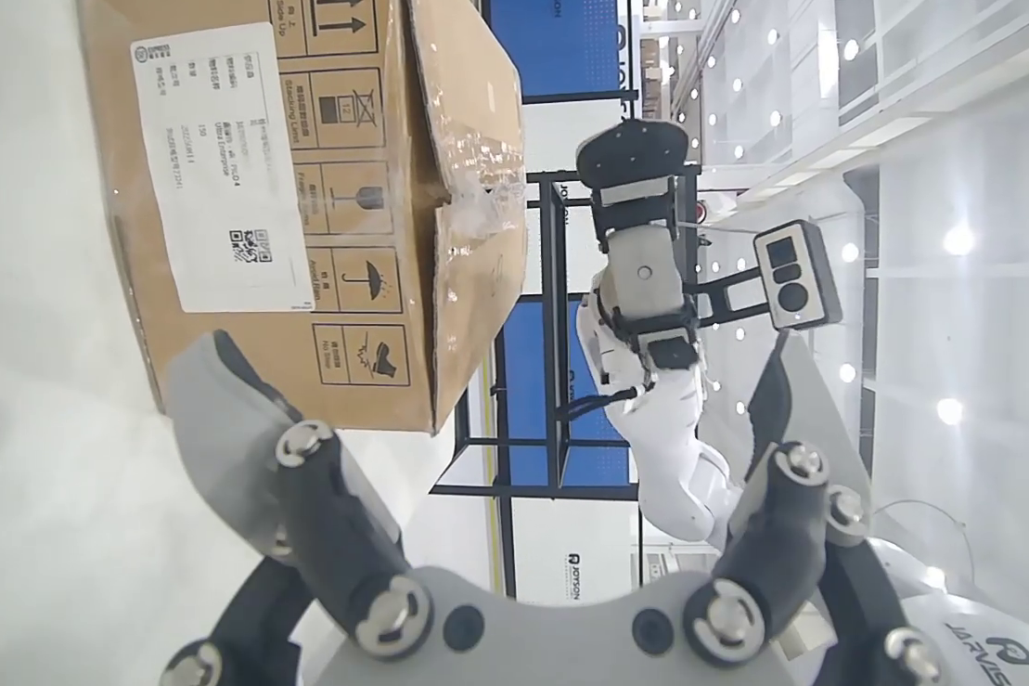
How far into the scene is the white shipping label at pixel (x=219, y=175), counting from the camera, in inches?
roughly 7.8 inches
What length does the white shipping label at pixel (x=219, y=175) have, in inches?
roughly 5.0 inches
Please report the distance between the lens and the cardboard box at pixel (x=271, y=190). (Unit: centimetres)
roughly 19.8 centimetres
